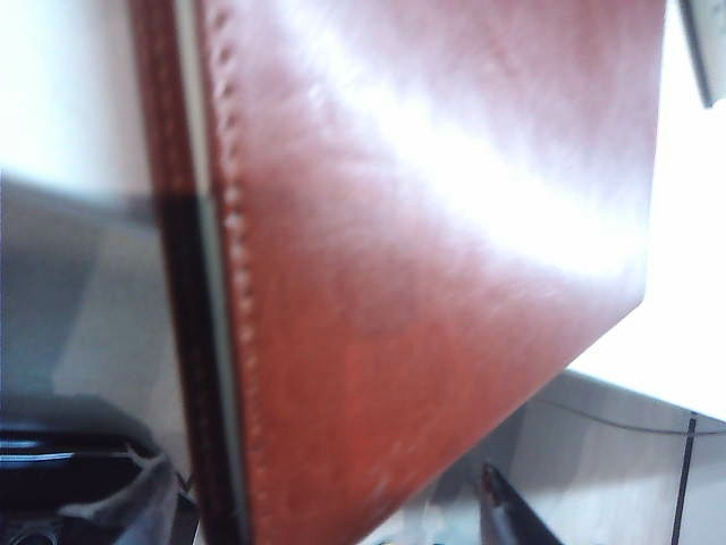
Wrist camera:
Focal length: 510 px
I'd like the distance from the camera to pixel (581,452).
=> about 2.037 meters
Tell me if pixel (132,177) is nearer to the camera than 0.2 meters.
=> yes
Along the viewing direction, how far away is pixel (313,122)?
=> about 0.079 meters
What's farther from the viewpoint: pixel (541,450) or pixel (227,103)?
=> pixel (541,450)
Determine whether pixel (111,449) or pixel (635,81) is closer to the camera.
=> pixel (635,81)
